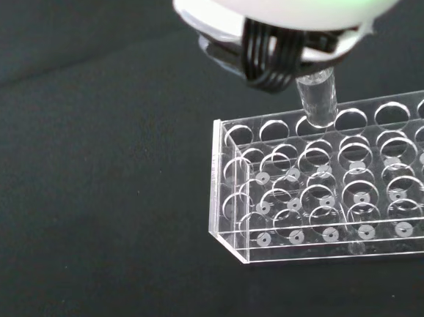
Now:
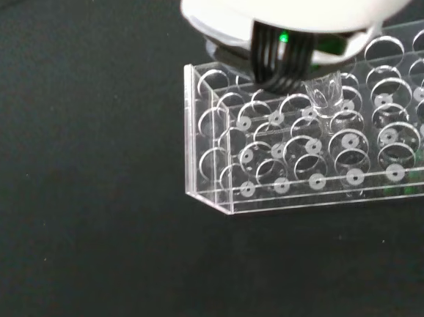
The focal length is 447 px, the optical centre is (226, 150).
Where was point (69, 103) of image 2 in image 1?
[101, 154]
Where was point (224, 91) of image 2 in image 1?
[247, 147]
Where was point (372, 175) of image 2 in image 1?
[382, 228]
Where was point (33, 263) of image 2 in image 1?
[51, 303]
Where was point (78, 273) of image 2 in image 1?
[94, 315]
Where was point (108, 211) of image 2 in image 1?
[129, 256]
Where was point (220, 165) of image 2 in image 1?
[239, 214]
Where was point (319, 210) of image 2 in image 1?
[331, 262]
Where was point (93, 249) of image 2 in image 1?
[111, 291]
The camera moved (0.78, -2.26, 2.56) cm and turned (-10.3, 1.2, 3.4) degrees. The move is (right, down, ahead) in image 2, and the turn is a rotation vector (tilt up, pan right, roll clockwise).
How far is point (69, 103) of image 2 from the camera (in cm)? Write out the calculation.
Match in image 1: (101, 154)
Lens distortion: small
Corrected for the turn = (101, 154) rotated by (10.3, -1.2, -3.4) degrees = (87, 81)
Shift in y = 81 - 103 = -22 px
Pixels from centre = 81 - 150 = -69 px
Depth = (focal length × move down - pixels from centre × move ahead) / shift = (447 × (-2.26) - (-69) × 2.56) / (-22) = (-1010.22 - (-176.64)) / (-22) = -833.58 / (-22) = 37.9 cm
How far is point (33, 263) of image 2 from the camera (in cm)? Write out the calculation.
Match in image 1: (51, 303)
Lens distortion: small
Corrected for the turn = (51, 303) rotated by (10.3, -1.2, -3.4) degrees = (55, 228)
Shift in y = 228 - 263 = -35 px
Pixels from centre = 228 - 150 = 78 px
Depth = (focal length × move down - pixels from centre × move ahead) / shift = (447 × (-2.26) - 78 × 2.56) / (-35) = (-1010.22 - 199.68) / (-35) = -1209.9 / (-35) = 34.6 cm
